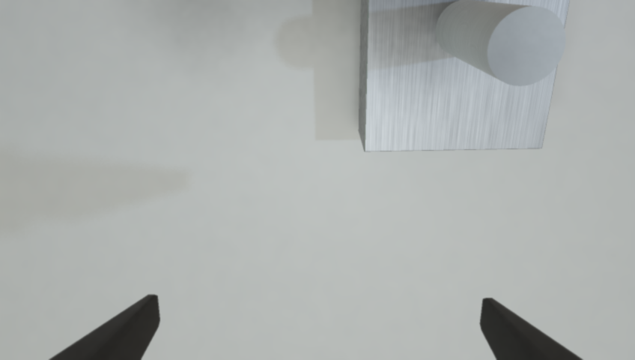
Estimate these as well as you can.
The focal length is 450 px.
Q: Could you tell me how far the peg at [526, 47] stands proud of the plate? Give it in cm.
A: 6.9
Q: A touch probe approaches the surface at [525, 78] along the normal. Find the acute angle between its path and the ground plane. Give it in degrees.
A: 90
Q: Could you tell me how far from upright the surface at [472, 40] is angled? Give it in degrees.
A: 0
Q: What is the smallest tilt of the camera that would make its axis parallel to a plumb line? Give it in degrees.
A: 23
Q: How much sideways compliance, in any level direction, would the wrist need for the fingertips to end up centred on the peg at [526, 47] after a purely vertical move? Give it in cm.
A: 9.1
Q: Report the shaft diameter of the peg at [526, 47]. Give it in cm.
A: 2.5
